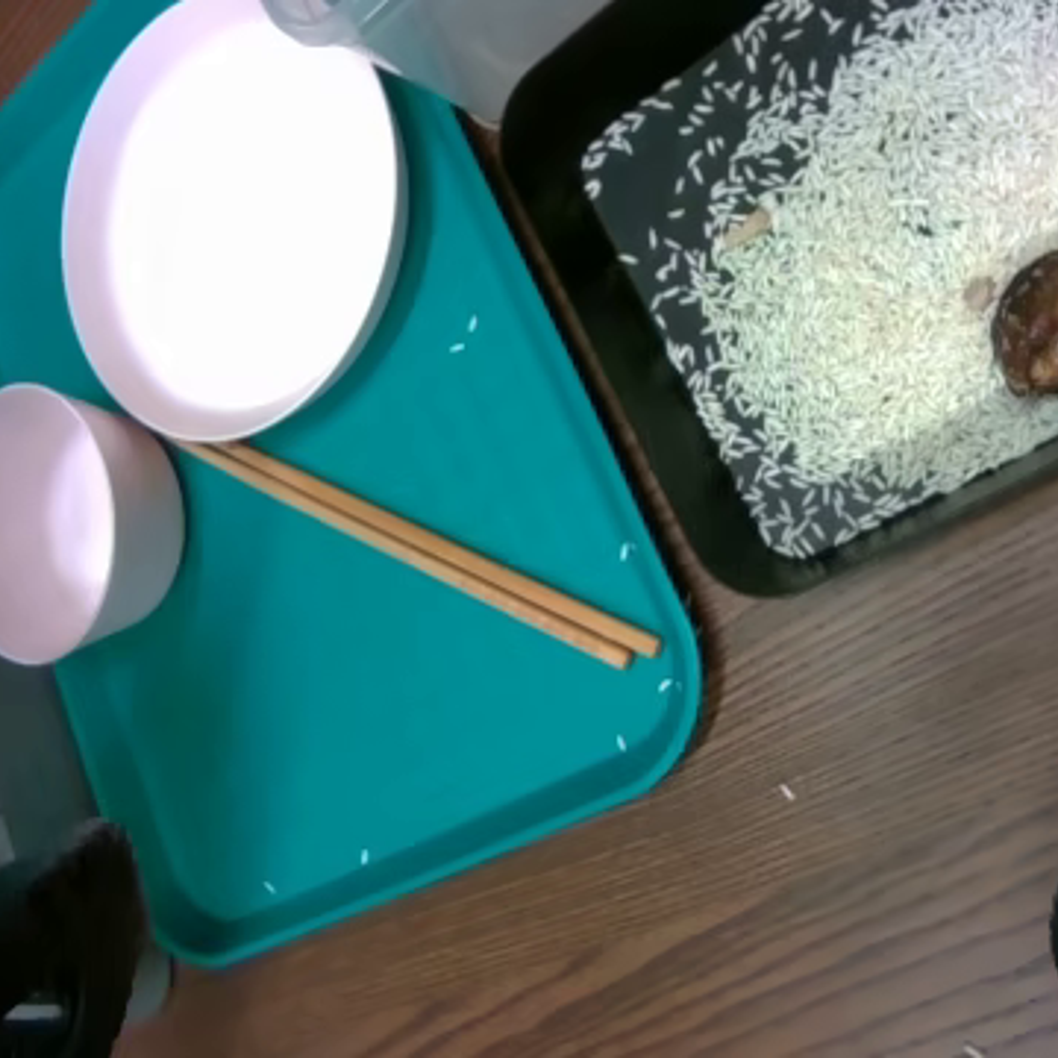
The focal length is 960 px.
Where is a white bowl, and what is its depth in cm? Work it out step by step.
Location: (63, 504)
Opposite edges: (63, 398), (63, 656)
Apparent span = 656 - 398 = 258 px
True span: about 11.3 cm
Distance = focal length * true span / apparent span = 960 * 11.3 / 258 = 42.0 cm
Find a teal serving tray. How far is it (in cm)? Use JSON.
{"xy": [345, 733], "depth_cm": 39.2}
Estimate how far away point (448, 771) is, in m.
0.37
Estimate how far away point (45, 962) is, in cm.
7.9
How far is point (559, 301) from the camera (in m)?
0.34
